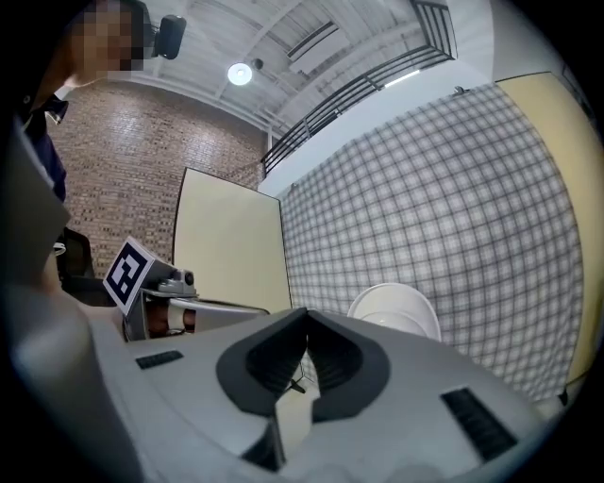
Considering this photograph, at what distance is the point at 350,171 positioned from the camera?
0.782 m

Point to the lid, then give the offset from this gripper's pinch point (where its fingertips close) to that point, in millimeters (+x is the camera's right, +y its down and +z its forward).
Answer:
(395, 308), offset (309, 171, 283)

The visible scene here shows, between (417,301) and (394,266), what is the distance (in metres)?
0.247

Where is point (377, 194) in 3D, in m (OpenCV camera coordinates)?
(0.381, -0.233, 0.666)

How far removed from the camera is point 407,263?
55.5 cm

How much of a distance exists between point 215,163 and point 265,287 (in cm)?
276.3

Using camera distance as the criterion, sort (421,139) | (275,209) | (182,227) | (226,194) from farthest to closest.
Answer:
(275,209)
(226,194)
(182,227)
(421,139)

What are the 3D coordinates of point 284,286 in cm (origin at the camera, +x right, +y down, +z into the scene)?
(-16.1, 40.9, 122.3)

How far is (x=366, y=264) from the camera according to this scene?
702 mm

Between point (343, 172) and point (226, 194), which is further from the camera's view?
point (226, 194)

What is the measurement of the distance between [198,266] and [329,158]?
1.110 m

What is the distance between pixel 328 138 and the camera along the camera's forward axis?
1709mm

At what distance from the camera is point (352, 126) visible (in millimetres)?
1438

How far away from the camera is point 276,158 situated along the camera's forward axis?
9.721 feet

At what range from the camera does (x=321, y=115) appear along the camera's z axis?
206.0 centimetres

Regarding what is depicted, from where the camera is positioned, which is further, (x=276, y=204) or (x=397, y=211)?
(x=276, y=204)

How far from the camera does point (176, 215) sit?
710 millimetres

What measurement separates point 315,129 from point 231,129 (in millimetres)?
2293
